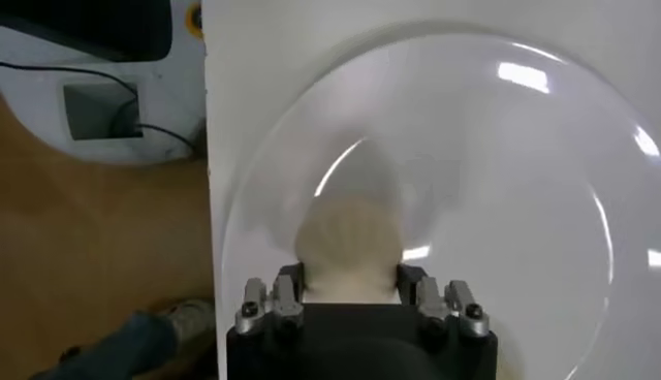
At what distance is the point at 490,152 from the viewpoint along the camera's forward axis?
0.250m

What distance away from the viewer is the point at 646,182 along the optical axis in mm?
245

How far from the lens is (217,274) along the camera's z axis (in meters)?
0.256

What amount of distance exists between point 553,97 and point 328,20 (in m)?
0.170

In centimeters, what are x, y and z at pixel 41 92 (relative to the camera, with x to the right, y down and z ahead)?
(-67.1, -23.3, 77.9)

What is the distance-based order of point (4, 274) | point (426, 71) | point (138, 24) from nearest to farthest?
point (426, 71) < point (138, 24) < point (4, 274)

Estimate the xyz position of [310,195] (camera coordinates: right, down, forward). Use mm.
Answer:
(-17, 1, 249)

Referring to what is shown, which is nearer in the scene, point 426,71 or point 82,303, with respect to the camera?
point 426,71

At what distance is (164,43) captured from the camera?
75.6 centimetres

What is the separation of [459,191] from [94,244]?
3.936ft

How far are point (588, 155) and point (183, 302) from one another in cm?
112.7

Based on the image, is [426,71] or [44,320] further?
[44,320]

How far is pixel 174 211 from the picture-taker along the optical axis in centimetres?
107.2

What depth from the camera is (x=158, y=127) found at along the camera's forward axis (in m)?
0.789

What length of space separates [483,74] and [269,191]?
173 millimetres

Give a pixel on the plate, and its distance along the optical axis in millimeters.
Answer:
[496, 208], 252 millimeters

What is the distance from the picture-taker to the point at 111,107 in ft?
2.716

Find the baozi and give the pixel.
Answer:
(348, 243)

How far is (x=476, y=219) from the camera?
252mm
